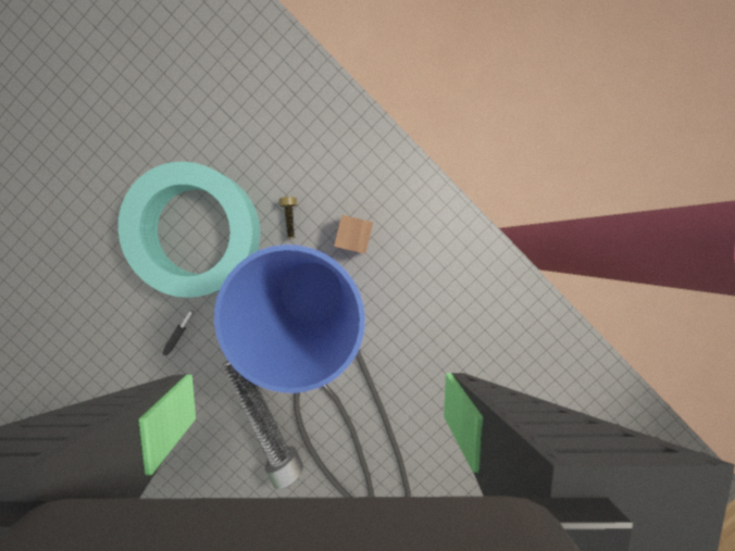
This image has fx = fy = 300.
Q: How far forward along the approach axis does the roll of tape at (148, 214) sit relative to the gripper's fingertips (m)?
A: 0.158 meters
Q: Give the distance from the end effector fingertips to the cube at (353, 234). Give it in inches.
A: 6.1 inches
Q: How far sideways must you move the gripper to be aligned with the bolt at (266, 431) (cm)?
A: left 5.9 centimeters
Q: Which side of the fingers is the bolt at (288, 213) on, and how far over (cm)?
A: left 3.9 centimeters
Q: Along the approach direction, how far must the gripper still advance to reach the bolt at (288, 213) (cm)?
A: 16.2 centimeters
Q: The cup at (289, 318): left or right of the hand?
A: left
